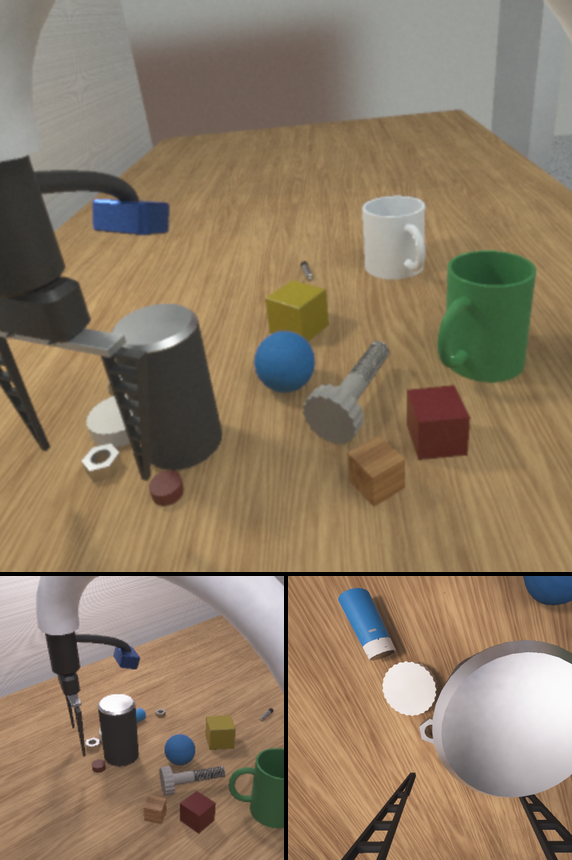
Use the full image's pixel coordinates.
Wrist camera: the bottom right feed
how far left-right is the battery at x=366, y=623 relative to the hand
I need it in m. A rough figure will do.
Left: 0.08 m.
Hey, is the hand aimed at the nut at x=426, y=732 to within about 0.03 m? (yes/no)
No.
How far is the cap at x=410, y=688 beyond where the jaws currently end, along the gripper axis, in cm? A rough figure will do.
3 cm.
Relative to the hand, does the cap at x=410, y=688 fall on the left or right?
Left.
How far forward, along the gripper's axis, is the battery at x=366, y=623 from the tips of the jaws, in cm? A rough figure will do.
2 cm.
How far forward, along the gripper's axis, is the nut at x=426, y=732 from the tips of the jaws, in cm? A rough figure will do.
4 cm.
